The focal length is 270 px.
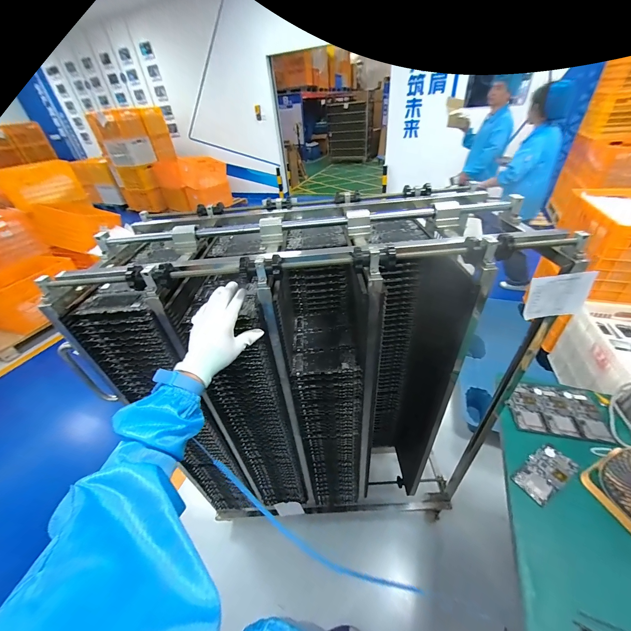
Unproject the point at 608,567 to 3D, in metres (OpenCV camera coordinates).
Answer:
(0.560, 0.482, 0.520)

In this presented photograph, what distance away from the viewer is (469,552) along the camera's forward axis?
42.23 inches

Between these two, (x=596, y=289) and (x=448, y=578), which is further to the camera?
(x=596, y=289)

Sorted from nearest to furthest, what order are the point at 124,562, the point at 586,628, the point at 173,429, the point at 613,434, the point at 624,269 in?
1. the point at 124,562
2. the point at 173,429
3. the point at 586,628
4. the point at 613,434
5. the point at 624,269

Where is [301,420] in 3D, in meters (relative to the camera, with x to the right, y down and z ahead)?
(-0.039, 0.287, 0.747)

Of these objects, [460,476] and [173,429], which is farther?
[460,476]

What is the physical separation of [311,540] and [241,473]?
469 millimetres

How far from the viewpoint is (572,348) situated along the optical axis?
1.53 meters

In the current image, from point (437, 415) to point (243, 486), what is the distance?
2.473ft

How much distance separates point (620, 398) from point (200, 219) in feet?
4.25

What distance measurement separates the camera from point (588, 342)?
1.40 m

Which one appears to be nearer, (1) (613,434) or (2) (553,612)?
(2) (553,612)

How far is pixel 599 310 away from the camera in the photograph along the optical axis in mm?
1539

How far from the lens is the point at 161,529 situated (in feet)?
0.94

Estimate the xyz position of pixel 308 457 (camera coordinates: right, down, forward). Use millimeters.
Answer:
(-23, 456, 877)

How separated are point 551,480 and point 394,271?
0.60 m

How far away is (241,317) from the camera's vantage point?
0.53m

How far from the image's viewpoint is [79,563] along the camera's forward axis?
0.22 metres

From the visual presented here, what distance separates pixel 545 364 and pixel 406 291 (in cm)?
158.2

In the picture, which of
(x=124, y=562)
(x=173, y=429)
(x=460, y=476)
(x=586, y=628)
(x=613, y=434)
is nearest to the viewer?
(x=124, y=562)

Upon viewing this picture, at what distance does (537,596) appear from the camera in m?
0.49

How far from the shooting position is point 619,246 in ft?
4.53

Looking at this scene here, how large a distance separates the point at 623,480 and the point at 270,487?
0.96m
